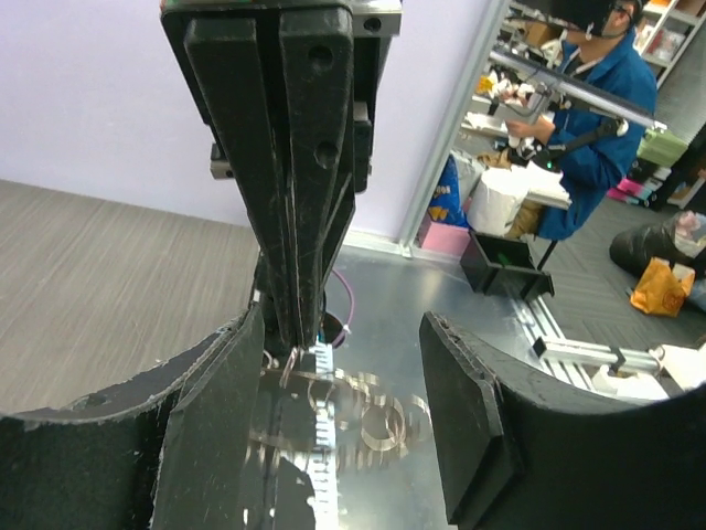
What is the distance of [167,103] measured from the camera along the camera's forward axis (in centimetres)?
72.9

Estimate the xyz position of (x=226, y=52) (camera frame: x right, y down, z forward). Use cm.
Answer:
(-3.7, -6.2, 12.4)

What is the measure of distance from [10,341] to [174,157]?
1.323 feet

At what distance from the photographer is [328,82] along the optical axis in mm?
132

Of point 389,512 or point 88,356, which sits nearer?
point 389,512

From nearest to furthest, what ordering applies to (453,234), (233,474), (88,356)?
(233,474) < (88,356) < (453,234)

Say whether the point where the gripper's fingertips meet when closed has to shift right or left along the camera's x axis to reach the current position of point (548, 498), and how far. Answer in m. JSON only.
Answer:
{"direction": "right", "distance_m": 0.032}

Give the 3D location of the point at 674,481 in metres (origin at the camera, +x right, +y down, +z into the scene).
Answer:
(0.030, 0.020, 0.040)

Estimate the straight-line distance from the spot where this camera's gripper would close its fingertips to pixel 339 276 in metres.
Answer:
0.645

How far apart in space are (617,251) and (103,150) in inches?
131.58

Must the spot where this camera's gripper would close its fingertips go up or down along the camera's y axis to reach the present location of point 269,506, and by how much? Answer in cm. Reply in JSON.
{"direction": "down", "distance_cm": 23.4}

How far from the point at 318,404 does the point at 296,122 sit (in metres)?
0.487

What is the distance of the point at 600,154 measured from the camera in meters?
1.276

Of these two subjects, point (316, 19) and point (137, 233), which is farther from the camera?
point (137, 233)

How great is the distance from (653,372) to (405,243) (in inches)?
20.87

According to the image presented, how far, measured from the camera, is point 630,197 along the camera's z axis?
4284mm

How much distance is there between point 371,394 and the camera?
610 millimetres

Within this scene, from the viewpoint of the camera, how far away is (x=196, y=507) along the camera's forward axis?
0.079m

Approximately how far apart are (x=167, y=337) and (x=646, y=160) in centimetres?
488.8

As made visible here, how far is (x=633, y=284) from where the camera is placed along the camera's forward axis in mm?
2911

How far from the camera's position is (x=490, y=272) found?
0.828 m

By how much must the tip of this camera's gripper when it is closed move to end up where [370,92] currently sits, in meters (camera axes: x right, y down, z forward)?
(0.010, -0.089, 0.026)

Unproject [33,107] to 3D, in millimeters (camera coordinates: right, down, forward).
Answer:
(-538, -268, 719)

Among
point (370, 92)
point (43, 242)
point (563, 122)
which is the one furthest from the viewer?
point (563, 122)

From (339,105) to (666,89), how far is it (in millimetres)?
5521

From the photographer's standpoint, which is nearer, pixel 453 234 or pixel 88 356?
pixel 88 356

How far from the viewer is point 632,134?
125.5 centimetres
